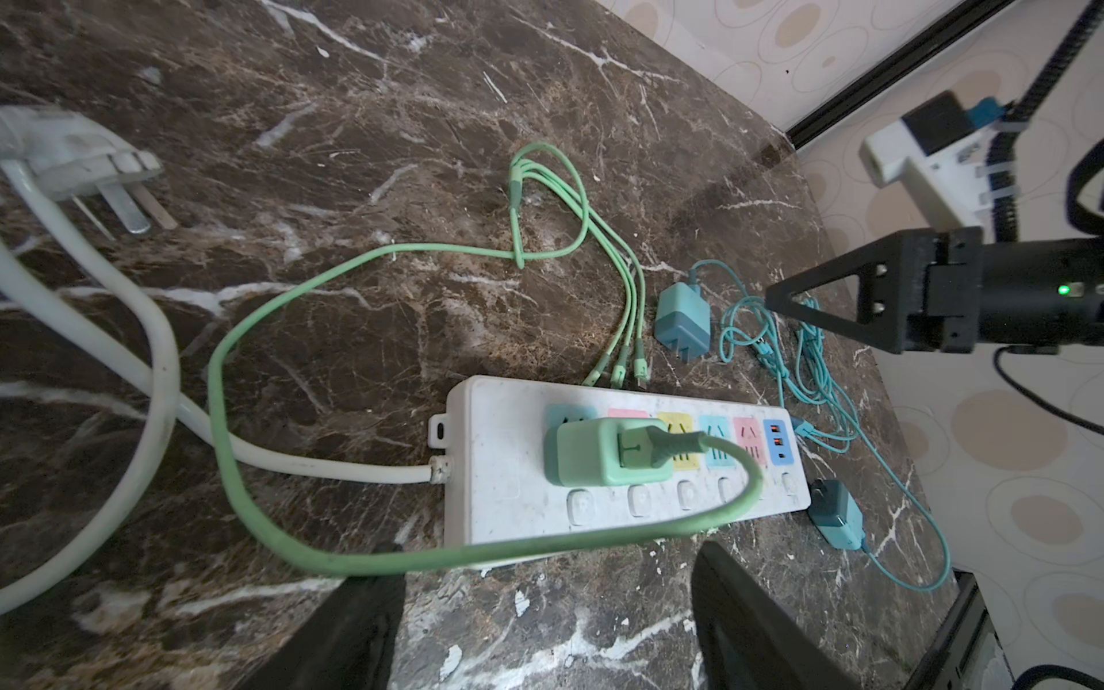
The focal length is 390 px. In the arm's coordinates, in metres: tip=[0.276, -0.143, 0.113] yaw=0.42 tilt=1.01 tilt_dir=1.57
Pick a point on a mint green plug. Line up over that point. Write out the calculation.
Mint green plug: pixel (609, 451)
Spot straight below the gripper: (421, 546)
Offset right in the image: about 0.049 m
Offset up in the image: about 0.033 m
Image right, in the arm's axes = (cos(yaw), sin(yaw)) = (cos(0.42), sin(0.42)) = (0.913, 0.408)
Image up, in the arm's axes = (-sin(yaw), cos(yaw)) = (-0.408, 0.913)
Move = offset right * image right + offset up * image up = 0.049 * (0.913, 0.408) + 0.033 * (-0.408, 0.913) = (0.031, 0.050) m
Target = tip + move = (0.276, -0.143) + (0.031, 0.050) = (0.307, -0.093) m
Distance to move = sqrt(0.031^2 + 0.050^2) = 0.059 m
Lined up already (within 0.02 m)? 0.059 >= 0.02, so no
